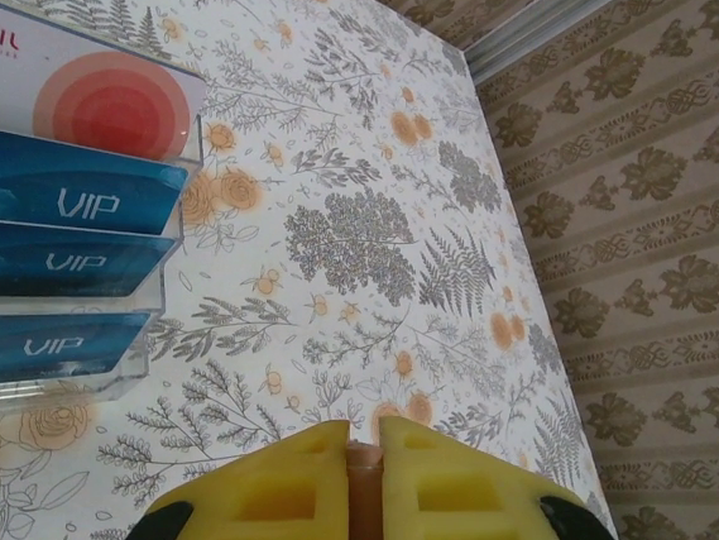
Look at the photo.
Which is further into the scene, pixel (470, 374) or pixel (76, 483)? Pixel (470, 374) sits farther back.
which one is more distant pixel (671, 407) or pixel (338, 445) It would be pixel (671, 407).
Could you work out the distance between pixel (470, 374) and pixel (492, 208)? It comes to 0.236 metres.
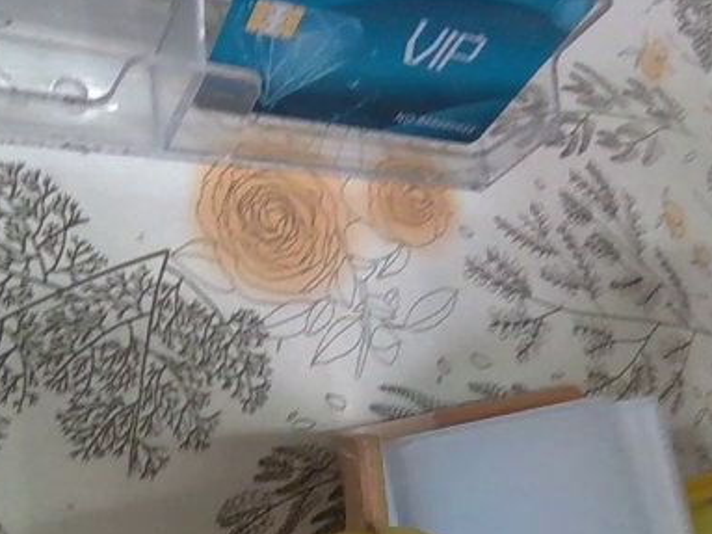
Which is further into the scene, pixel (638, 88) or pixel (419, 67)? Pixel (638, 88) sits farther back.
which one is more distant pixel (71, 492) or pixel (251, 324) It would be pixel (251, 324).
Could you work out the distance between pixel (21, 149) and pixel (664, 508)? It comes to 0.149 metres.
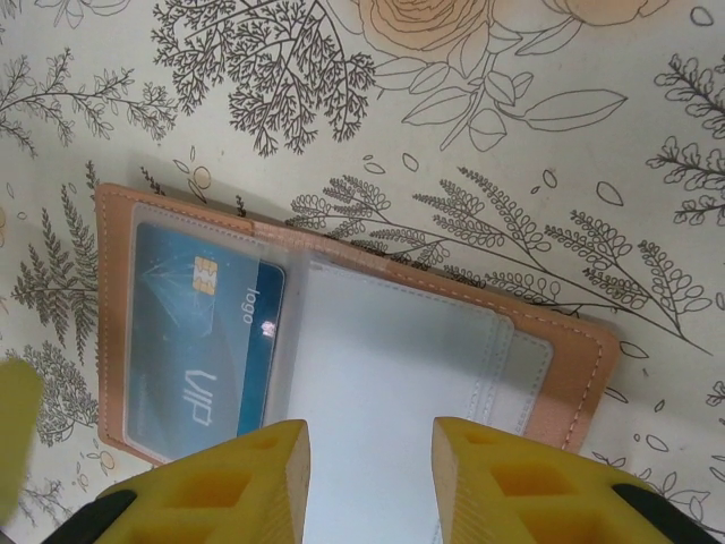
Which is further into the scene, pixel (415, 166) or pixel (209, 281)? Pixel (209, 281) sits farther back.
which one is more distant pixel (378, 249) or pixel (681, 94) It would be pixel (378, 249).
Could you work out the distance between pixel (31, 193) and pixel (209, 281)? It comes to 0.110 metres.
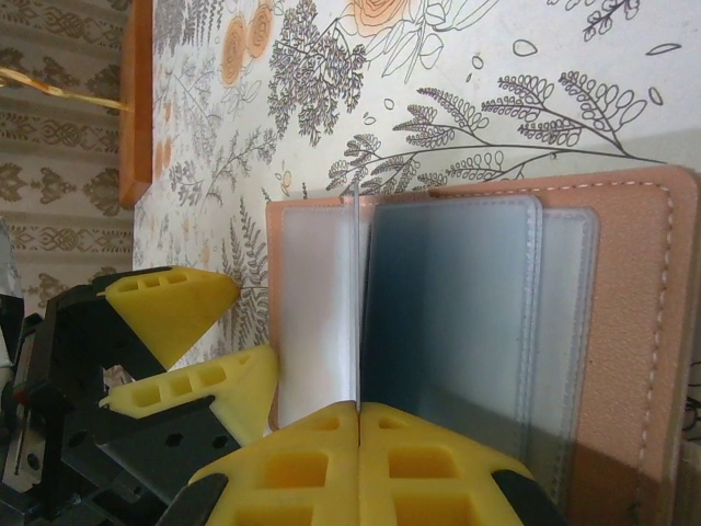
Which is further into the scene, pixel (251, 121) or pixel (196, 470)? Pixel (251, 121) sits farther back.
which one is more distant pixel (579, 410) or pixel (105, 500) It would be pixel (105, 500).
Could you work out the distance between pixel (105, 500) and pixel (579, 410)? It comes to 0.159 metres.
